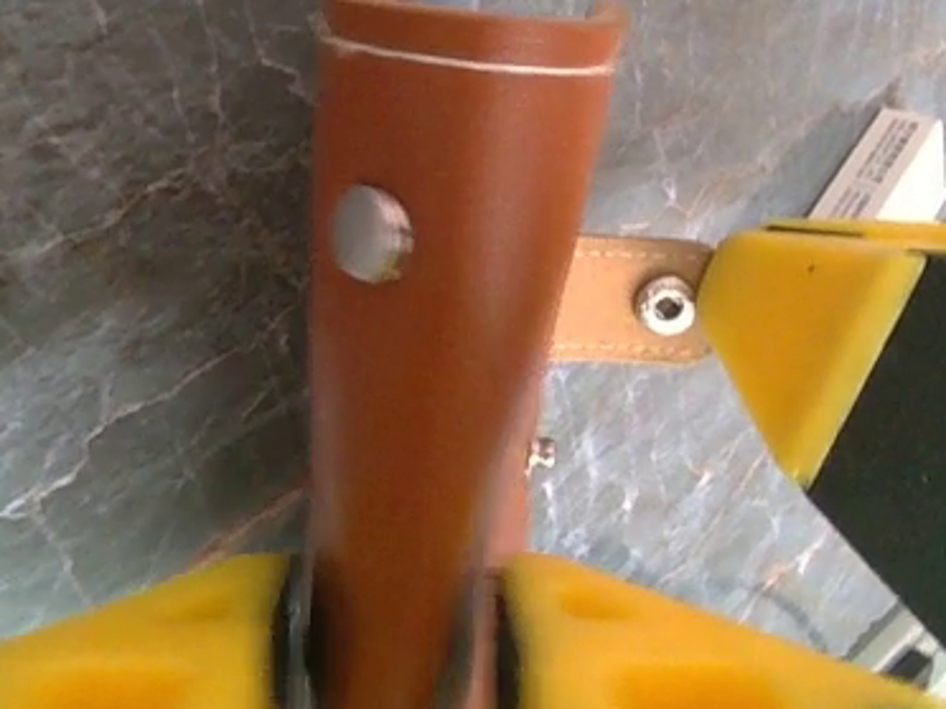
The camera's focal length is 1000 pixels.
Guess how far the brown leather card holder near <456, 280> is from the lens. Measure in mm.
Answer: 74 millimeters.
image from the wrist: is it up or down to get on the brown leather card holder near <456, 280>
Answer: Up.
